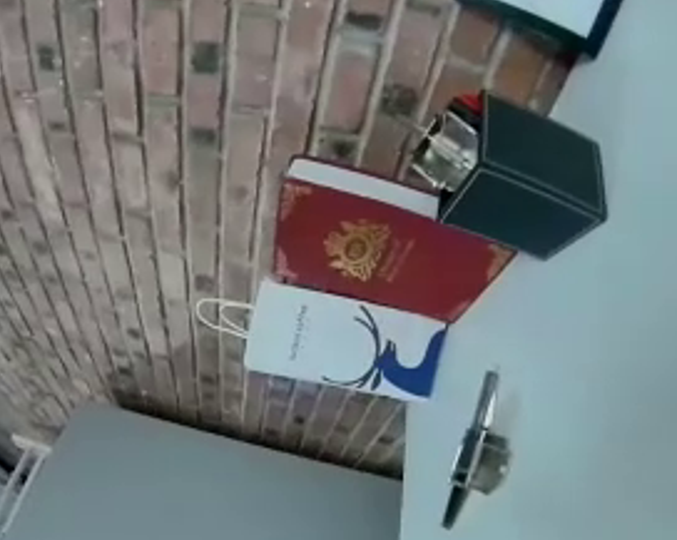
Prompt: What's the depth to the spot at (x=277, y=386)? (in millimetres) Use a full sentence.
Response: Measured from the camera, the spot at (x=277, y=386) is 790 millimetres away.

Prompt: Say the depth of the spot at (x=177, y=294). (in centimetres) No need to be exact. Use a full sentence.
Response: The spot at (x=177, y=294) lies at roughly 66 centimetres from the camera.

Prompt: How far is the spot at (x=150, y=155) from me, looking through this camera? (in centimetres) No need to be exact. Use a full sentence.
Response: The spot at (x=150, y=155) sits 52 centimetres from the camera.

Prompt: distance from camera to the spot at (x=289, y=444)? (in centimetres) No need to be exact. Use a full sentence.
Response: From the viewpoint of this photo, the spot at (x=289, y=444) is 93 centimetres away.

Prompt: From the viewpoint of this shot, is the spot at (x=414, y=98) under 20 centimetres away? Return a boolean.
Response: false

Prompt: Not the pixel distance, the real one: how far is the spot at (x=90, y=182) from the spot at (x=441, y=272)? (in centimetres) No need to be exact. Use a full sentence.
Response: The spot at (x=90, y=182) and the spot at (x=441, y=272) sit about 53 centimetres from each other.

